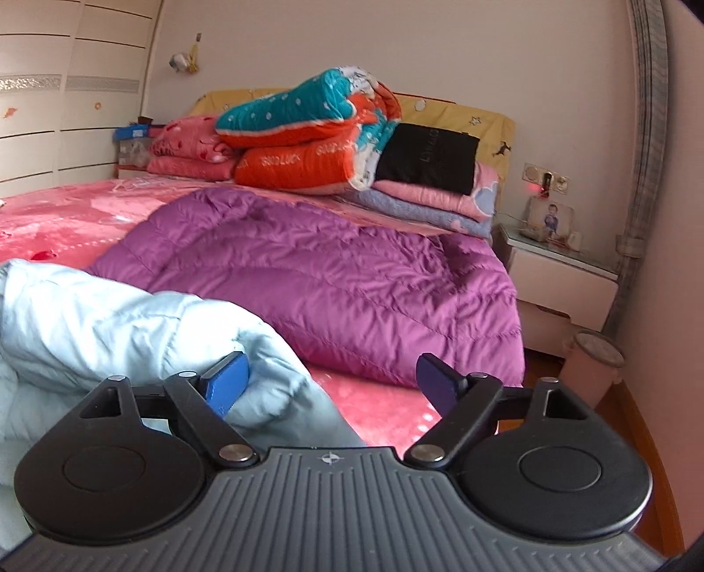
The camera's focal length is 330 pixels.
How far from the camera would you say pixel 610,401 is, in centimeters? The depth is 93.7 cm.
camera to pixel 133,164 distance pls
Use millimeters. 1930 mm or so.
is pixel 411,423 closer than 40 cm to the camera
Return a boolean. True
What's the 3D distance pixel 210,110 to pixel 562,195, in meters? approx 2.111 m
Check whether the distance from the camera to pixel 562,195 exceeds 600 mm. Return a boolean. True
